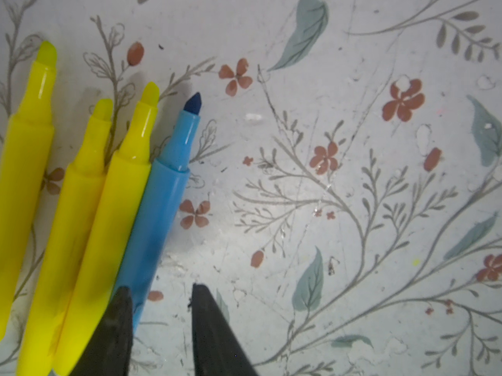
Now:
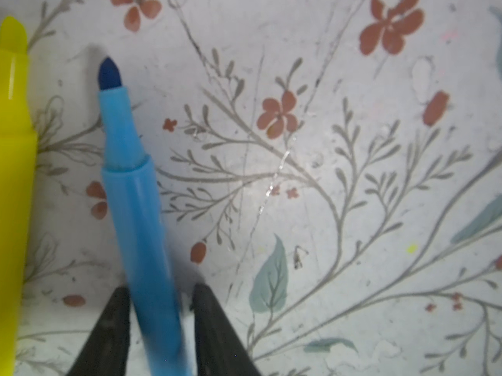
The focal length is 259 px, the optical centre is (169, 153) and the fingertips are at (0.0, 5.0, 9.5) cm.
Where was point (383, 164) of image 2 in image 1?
[396, 197]
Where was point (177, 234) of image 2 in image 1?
[243, 243]
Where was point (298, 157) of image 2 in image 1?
[336, 188]
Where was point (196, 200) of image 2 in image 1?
[260, 218]
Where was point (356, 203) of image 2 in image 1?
[376, 225]
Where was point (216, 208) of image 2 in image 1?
[274, 224]
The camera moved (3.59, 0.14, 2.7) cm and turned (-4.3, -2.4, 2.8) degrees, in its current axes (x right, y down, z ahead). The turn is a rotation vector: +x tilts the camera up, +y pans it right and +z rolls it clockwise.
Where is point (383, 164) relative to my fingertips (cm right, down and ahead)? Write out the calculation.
Same point in image 1: (396, 197)
Lens distortion: small
Without the rotation = (396, 197) rotated by (4.3, 2.4, -2.8) degrees = (415, 167)
Parallax in x = 415 - 383 = 32 px
Pixels from centre = 415 - 169 = 246 px
Depth = (focal length · move right - pixels from centre · move ahead) / parallax = (259 · 3.59 - 246 · 2.7) / 32 = (929.81 - 664.2) / 32 = 265.61 / 32 = 8.3 cm
Right of the camera = (x - centre x) · depth / focal length = (383 - 169) · 8.3 / 259 = 6.9 cm
Down from the camera = (y - centre y) · depth / focal length = (164 - 153) · 8.3 / 259 = 0.4 cm
Offset = (right, down, depth) - fingertips = (6.9, 0.4, 8.3) - (0.0, 5.0, 9.5) = (6.9, -4.6, -1.2) cm
If I closed now, would that point be between the fingertips? no
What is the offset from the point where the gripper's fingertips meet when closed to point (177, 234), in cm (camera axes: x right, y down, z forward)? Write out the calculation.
Same point in image 1: (243, 243)
Lens distortion: small
Without the rotation = (243, 243) rotated by (4.3, 2.4, -2.8) degrees = (257, 219)
Parallax in x = 257 - 177 = 80 px
Pixels from centre = 257 - 169 = 88 px
Depth = (focal length · move right - pixels from centre · move ahead) / parallax = (259 · 3.59 - 88 · 2.7) / 80 = (929.81 - 237.6) / 80 = 692.21 / 80 = 8.7 cm
Right of the camera = (x - centre x) · depth / focal length = (177 - 169) · 8.7 / 259 = 0.3 cm
Down from the camera = (y - centre y) · depth / focal length = (234 - 153) · 8.7 / 259 = 2.7 cm
Offset = (right, down, depth) - fingertips = (0.3, 2.7, 8.7) - (0.0, 5.0, 9.5) = (0.3, -2.3, -0.8) cm
If I closed now, would that point be between the fingertips? no
